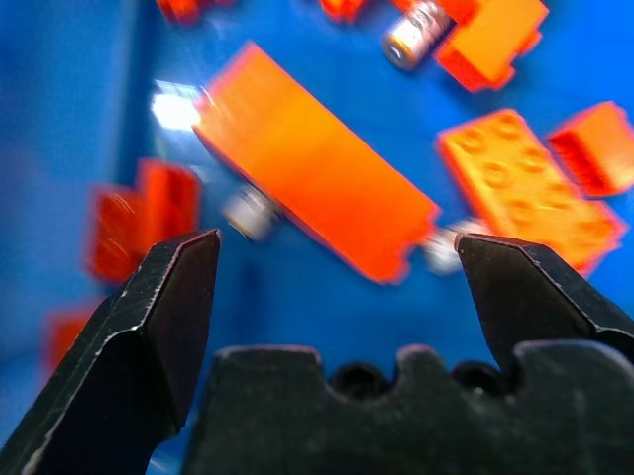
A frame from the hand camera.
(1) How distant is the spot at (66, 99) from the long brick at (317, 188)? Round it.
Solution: It's about 3in.
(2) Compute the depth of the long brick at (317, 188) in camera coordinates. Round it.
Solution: 5in.
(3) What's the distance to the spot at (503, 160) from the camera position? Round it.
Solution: It's 5in away.
